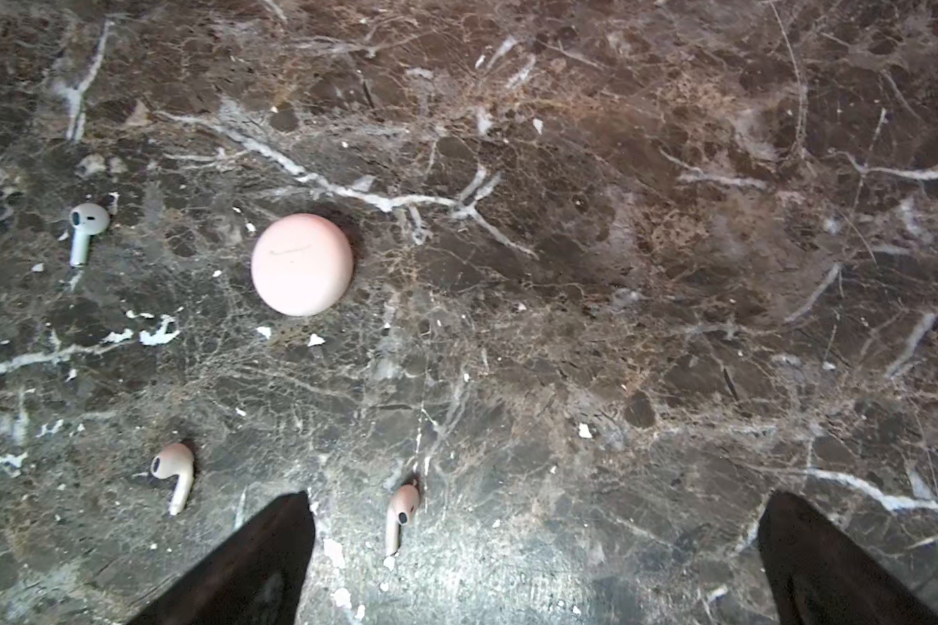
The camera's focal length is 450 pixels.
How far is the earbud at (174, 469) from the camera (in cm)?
22.5
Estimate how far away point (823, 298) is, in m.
0.242
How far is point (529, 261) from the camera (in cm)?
24.7
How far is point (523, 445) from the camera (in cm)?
23.4
